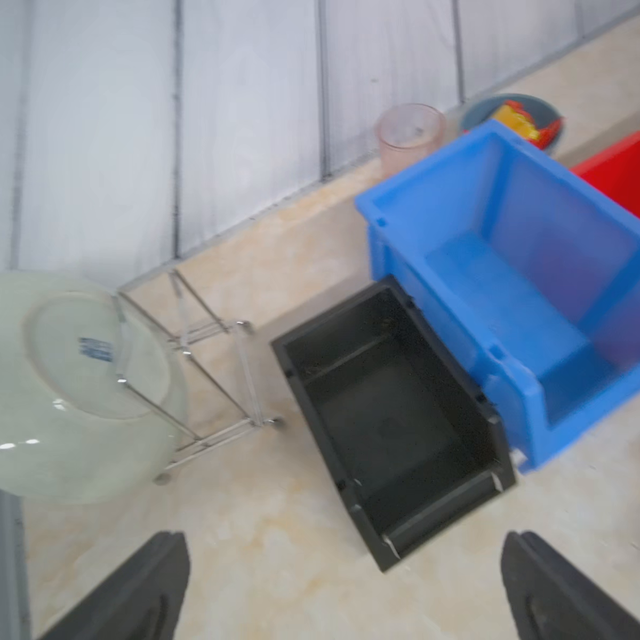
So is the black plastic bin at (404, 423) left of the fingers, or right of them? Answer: right
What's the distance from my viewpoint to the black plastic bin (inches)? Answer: 13
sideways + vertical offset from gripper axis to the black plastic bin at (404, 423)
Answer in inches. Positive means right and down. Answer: [2, 5]
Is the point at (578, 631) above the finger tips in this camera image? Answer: no
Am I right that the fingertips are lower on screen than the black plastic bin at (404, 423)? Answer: yes
